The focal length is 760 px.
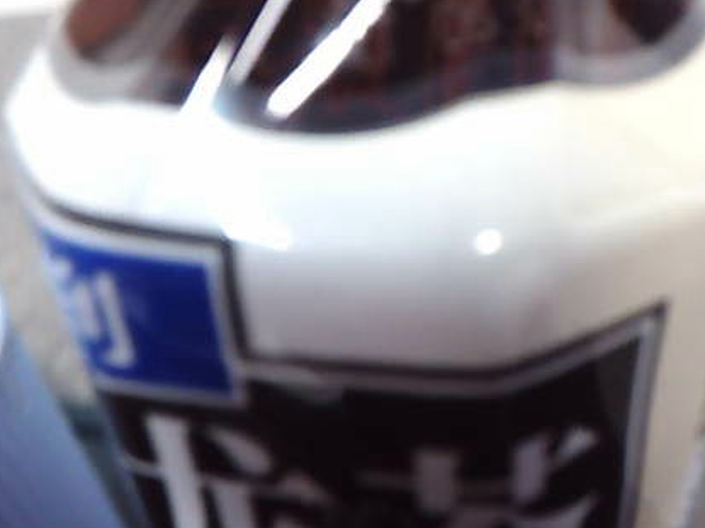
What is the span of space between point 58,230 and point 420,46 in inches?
1.10

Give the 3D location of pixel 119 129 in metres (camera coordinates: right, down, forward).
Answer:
(-0.016, -0.009, 0.054)

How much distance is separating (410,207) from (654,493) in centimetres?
3.3

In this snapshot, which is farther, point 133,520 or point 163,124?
point 133,520

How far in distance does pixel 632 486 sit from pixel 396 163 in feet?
0.105

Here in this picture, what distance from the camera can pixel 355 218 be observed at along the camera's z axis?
0.049m

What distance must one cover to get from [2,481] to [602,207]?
0.406 feet

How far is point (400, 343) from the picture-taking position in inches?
1.93

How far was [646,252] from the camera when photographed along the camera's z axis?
0.051 meters

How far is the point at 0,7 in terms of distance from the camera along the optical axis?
26.91 inches

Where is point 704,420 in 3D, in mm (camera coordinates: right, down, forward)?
(29, 13, 60)

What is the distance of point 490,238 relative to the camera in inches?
1.91

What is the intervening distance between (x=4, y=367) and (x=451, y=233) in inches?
4.68

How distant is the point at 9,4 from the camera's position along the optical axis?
2.225ft

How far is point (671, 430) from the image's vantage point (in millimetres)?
58

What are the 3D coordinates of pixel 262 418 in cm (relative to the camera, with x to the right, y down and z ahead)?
(-0.6, 1.1, 5.4)

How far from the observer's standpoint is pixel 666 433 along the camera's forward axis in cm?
5.8

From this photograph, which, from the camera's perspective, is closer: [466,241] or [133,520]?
[466,241]

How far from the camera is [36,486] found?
5.77 inches

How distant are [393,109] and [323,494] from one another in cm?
2.8

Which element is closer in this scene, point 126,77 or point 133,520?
point 126,77
